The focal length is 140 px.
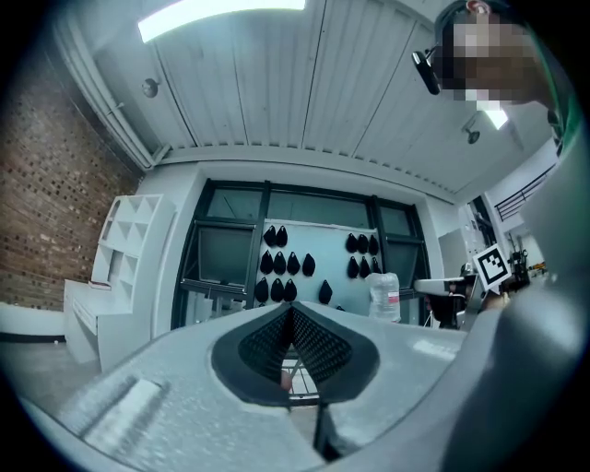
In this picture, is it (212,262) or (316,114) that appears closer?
(316,114)

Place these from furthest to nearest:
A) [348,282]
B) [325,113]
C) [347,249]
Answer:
[347,249] > [348,282] > [325,113]

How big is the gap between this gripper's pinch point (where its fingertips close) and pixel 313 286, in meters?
1.604

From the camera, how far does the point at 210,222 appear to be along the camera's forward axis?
1.645 metres

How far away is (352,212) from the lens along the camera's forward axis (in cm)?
208.9

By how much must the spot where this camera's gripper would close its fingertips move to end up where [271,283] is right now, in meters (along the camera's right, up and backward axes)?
(-0.235, -0.538, -1.447)

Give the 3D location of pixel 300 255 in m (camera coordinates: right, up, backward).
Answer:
(0.112, -0.285, -1.699)

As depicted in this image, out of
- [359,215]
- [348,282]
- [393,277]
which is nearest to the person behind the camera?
[393,277]

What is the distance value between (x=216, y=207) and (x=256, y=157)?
0.964 metres

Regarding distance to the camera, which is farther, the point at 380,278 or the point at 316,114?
the point at 316,114

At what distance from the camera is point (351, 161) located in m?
1.762

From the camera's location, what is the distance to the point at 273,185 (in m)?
2.001

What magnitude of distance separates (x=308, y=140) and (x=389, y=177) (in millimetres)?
1354

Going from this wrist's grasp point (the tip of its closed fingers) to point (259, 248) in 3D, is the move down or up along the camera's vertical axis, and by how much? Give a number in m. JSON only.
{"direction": "down", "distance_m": 0.127}

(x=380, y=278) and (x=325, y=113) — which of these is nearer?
(x=380, y=278)

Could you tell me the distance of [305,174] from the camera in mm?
1790

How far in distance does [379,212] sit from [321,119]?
1.536 meters

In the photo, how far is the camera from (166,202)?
1.159 meters

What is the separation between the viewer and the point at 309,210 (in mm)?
2030

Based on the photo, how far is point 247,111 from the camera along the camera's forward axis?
122.7cm

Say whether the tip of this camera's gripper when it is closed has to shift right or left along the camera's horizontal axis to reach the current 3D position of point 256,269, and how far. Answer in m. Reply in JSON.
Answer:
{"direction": "left", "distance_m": 0.394}

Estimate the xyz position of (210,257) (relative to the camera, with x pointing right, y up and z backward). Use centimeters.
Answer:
(-109.4, -34.0, -173.1)

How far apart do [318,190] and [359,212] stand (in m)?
0.770

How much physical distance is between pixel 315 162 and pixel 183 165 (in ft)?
6.375

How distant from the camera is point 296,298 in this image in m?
1.518

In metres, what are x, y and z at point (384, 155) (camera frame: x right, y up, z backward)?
(1.337, 1.107, -1.609)

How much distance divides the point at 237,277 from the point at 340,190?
194.6 centimetres
